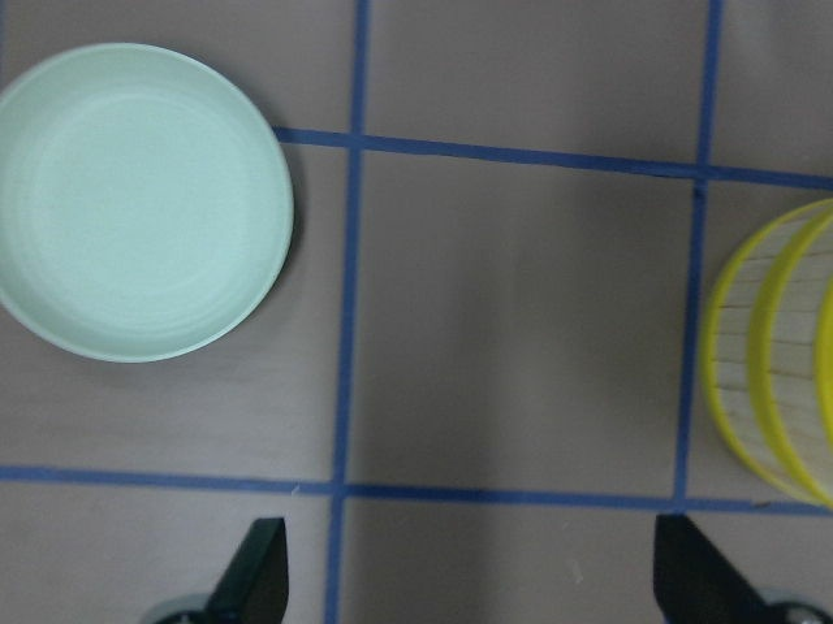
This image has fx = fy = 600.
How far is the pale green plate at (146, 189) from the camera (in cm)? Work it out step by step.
True size: about 19.9 cm
Opposite edges: (146, 46), (146, 360)
Size in the image = 360 - 46 = 314 px
Distance from the camera = focal length * true size / size in the image = 600 * 19.9 / 314 = 38.0 cm
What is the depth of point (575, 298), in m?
0.426
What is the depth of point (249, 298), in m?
0.390
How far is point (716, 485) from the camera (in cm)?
43.5
